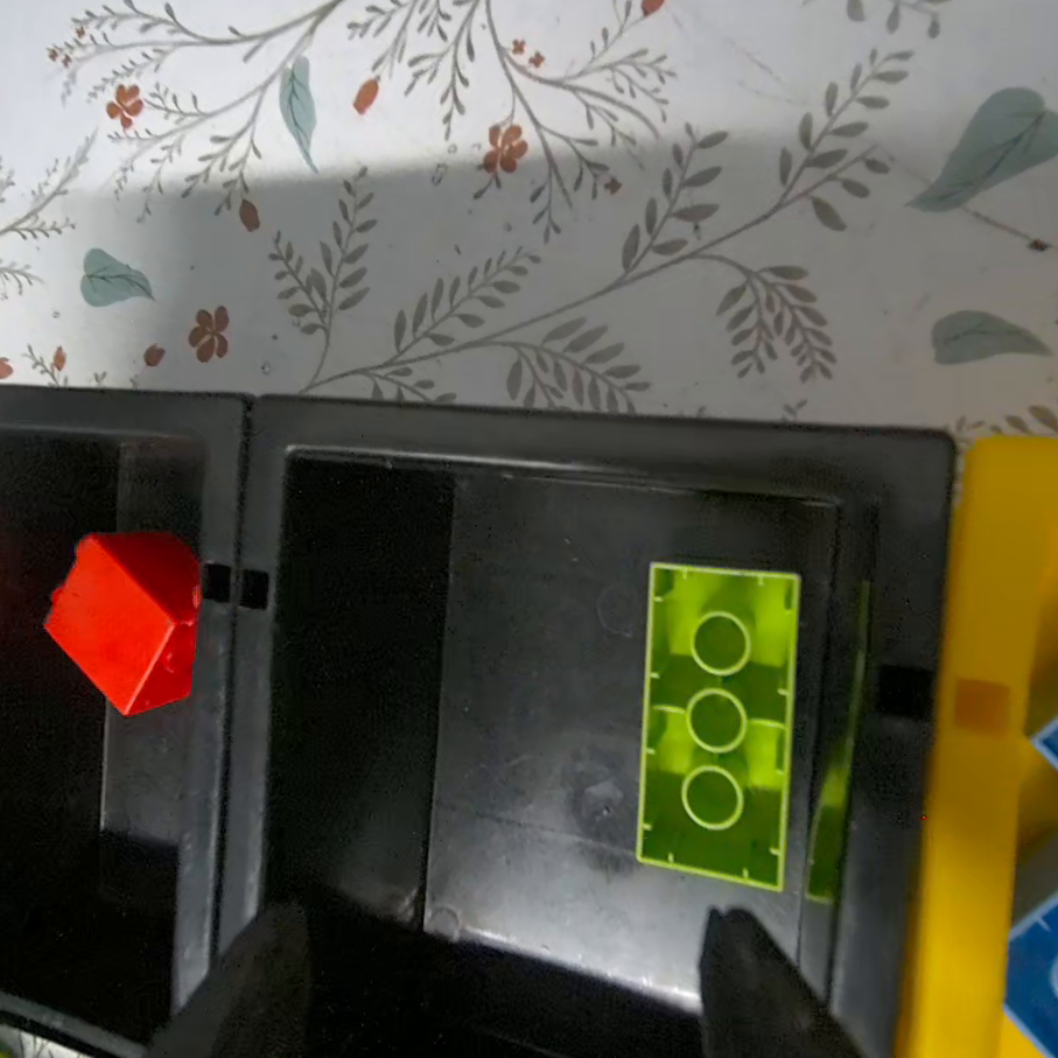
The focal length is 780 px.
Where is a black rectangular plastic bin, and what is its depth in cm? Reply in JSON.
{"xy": [394, 762], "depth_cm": 19.7}
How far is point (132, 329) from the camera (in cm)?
26.0
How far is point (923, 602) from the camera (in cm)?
11.0
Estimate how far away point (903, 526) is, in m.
0.111
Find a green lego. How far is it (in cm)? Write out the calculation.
Pixel: (721, 616)
Endpoints: (644, 722), (791, 730)
Apparent span = sqrt((791 - 644)**2 + (730 - 722)**2) = 147 px
Real span ~ 3.1 cm
Distance from the camera = focal length * real span / apparent span = 780 * 3.1 / 147 = 16.4 cm
